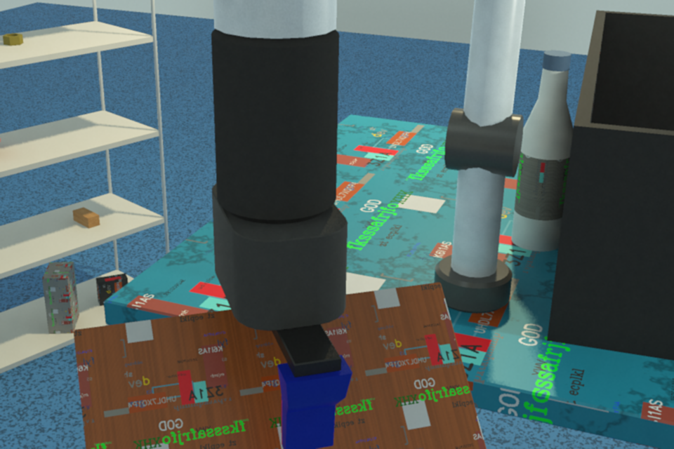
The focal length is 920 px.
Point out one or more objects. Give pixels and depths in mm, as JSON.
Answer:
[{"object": "bottle", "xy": [544, 161], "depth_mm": 1052}]

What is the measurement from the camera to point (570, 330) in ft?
2.93

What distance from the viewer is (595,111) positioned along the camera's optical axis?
1389 millimetres

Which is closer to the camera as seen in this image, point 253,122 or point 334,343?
point 253,122

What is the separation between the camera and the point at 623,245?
846mm

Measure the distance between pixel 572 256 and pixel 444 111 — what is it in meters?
3.48

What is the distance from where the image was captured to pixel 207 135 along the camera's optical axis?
3.89 m

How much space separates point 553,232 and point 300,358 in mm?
789

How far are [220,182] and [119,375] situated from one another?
99 mm

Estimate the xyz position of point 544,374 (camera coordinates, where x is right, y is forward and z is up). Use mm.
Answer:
(191, 848, -138)

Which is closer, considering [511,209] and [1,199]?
[511,209]

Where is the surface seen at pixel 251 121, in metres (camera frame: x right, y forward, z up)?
(-0.032, 0.348, 0.039)

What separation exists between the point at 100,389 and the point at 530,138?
75.3 cm

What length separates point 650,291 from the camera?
0.85 metres

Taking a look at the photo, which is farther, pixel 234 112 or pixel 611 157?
pixel 611 157

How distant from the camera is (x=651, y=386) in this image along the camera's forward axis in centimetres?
83.3

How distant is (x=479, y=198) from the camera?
0.92 meters

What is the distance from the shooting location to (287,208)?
361 mm
